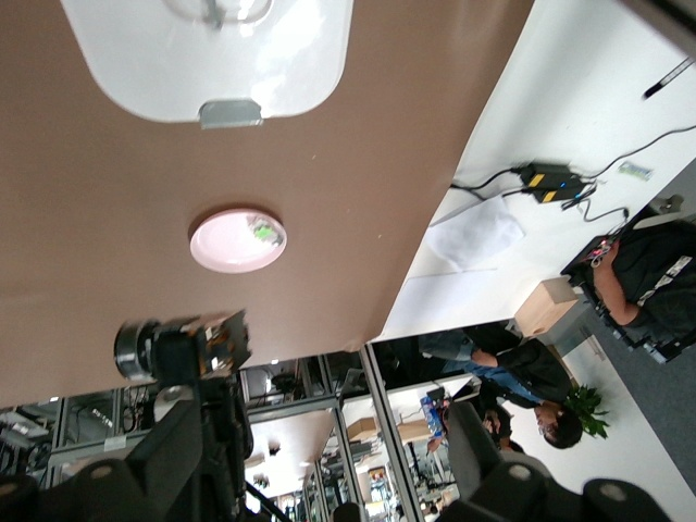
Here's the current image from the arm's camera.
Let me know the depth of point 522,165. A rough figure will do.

87 cm.

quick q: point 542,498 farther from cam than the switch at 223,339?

No.

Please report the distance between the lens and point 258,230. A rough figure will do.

80 cm.

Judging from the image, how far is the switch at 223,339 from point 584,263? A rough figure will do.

134 cm.

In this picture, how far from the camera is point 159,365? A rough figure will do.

30 cm.

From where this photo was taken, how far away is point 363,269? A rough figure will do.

103 cm.

